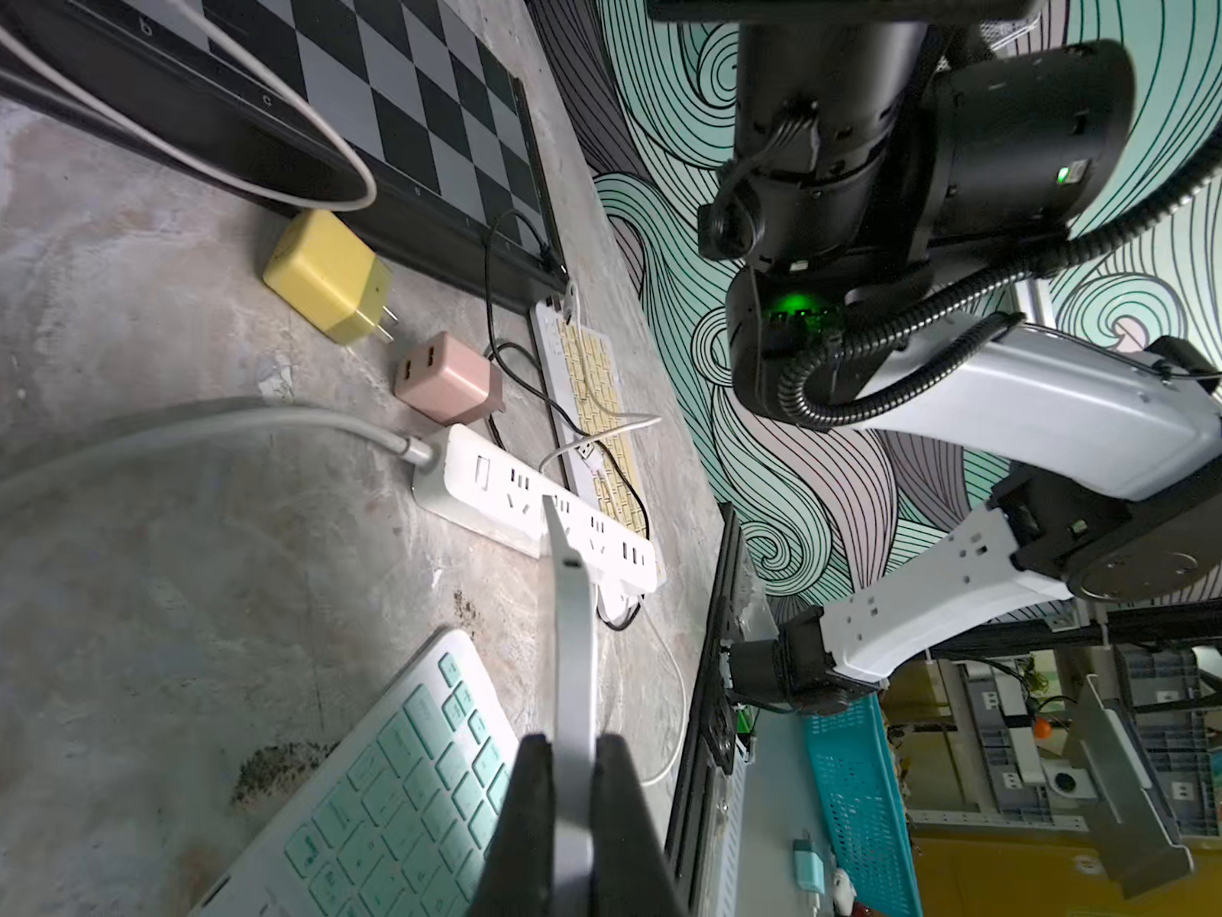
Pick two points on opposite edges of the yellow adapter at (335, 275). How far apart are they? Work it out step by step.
True size ≈ 4.2 cm
Opposite edges: (303, 314), (363, 243)
Size in the image = √((363 - 303)² + (314 - 243)²) = 93 px
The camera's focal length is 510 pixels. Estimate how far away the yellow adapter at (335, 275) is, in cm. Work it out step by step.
Distance = focal length × true size / size in the image = 510 × 4.2 / 93 = 23.0 cm
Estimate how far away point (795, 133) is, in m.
0.18
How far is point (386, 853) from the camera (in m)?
0.20
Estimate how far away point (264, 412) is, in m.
0.20
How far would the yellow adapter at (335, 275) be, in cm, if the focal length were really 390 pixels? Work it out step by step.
Distance = focal length × true size / size in the image = 390 × 4.2 / 93 = 17.6 cm
